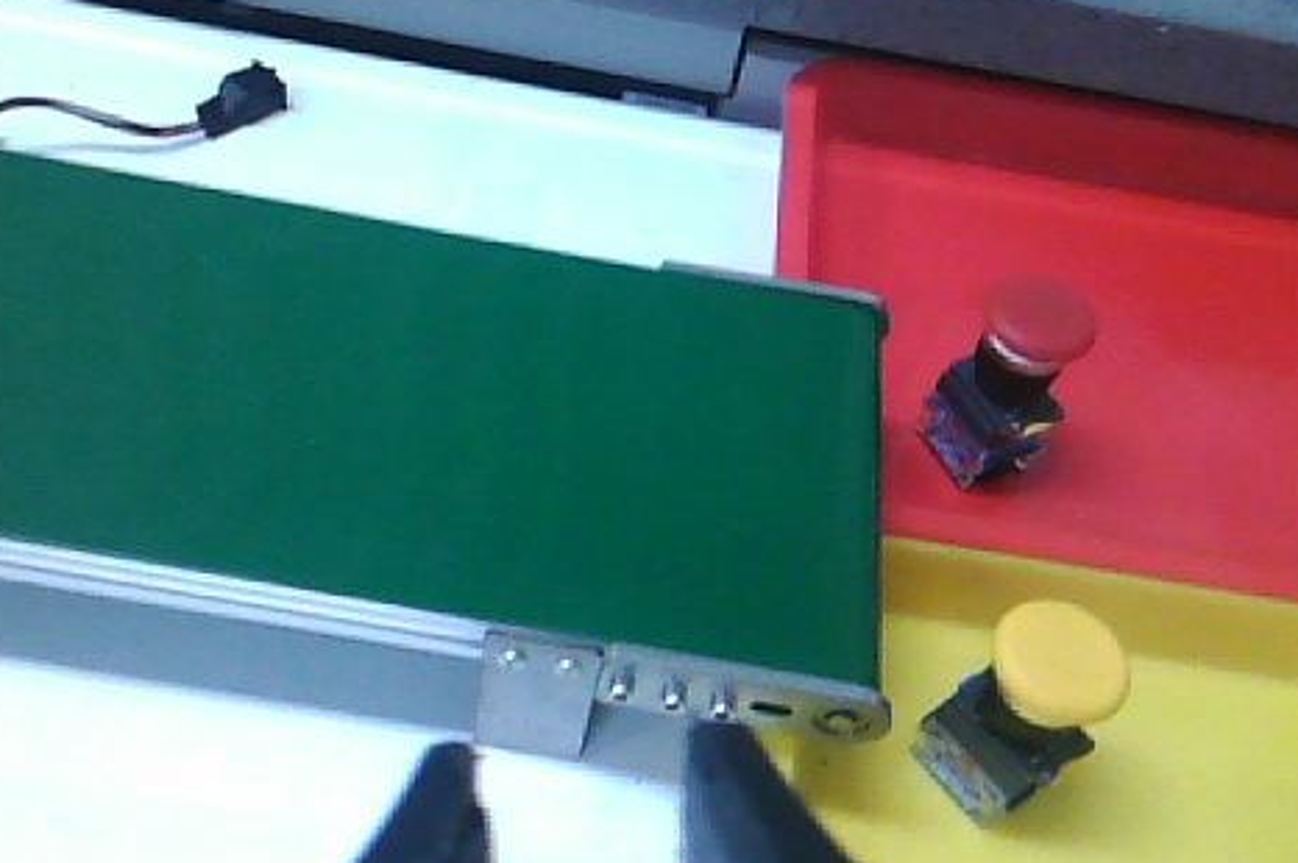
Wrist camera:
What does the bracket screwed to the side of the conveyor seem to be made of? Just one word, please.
Metal
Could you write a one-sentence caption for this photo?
Two push buttons sit in colour-matched trays at the end of a green conveyor belt.
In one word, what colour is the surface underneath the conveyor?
White
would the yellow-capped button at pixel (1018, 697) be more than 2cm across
Yes.
